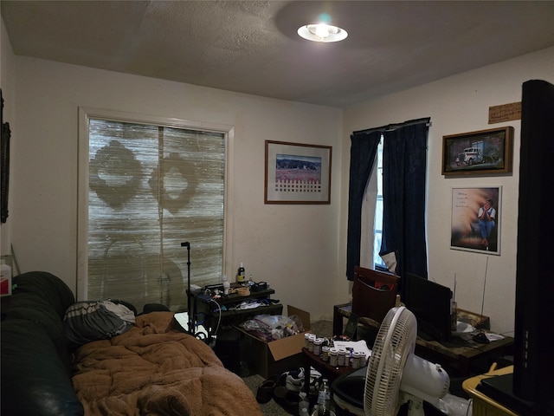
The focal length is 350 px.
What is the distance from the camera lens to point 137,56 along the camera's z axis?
265 cm

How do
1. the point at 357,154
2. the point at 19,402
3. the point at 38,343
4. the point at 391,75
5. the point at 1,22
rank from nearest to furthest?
the point at 19,402
the point at 38,343
the point at 1,22
the point at 391,75
the point at 357,154

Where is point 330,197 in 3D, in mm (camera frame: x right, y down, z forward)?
(630, -128, 4168)

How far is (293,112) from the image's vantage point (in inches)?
153

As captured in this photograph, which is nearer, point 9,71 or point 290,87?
point 9,71

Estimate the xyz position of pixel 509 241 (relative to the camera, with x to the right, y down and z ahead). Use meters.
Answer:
(1.69, 0.24, 2.56)

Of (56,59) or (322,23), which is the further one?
(56,59)

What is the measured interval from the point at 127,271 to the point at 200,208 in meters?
0.86

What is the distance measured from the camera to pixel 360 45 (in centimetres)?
238

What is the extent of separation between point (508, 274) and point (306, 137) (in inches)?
92.1

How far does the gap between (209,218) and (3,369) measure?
2.35m

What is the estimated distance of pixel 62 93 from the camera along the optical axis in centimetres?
280

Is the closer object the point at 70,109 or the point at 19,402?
the point at 19,402

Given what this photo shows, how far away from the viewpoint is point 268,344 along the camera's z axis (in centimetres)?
270

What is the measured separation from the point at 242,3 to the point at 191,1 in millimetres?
272

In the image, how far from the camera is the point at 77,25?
2176 millimetres

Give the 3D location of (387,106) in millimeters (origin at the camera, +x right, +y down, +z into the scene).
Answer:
(1132, -1043, 3611)

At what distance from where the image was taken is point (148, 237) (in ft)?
10.4

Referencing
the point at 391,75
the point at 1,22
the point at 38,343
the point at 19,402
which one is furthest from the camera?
the point at 391,75

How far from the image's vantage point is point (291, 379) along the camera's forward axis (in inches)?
98.5

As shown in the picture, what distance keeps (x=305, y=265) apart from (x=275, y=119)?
166 centimetres

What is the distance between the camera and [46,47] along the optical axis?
249cm

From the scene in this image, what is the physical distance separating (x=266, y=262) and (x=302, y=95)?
178 cm
